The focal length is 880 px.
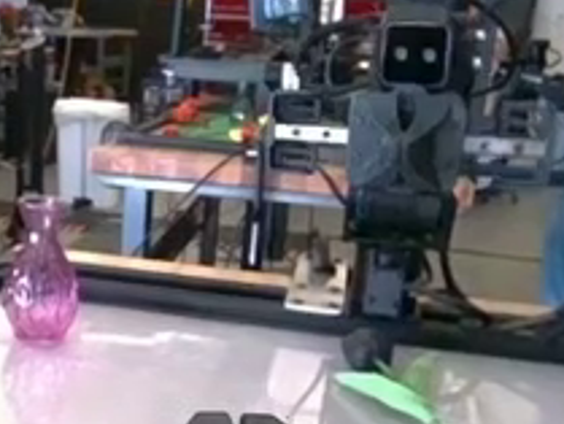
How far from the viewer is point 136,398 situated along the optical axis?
1.930ft

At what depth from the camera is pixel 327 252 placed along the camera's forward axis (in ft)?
3.00

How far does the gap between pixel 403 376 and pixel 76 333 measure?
0.858 feet

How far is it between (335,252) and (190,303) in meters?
0.29

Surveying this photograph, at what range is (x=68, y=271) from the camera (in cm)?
68.1

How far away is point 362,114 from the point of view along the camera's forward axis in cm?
59.5

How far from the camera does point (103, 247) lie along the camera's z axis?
2369 millimetres

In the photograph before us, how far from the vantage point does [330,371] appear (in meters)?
0.67

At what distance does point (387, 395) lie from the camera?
1.979ft

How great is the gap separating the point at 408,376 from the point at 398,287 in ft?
0.33

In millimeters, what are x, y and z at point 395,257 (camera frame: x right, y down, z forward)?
(92, 40, 755)

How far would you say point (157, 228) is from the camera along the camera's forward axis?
1996 millimetres

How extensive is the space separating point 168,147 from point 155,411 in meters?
1.34

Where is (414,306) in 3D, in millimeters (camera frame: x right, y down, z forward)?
(111, 83, 773)

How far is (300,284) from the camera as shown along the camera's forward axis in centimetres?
83.4

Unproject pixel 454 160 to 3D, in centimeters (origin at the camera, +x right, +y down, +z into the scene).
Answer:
(10.8, -3.1, 58.8)
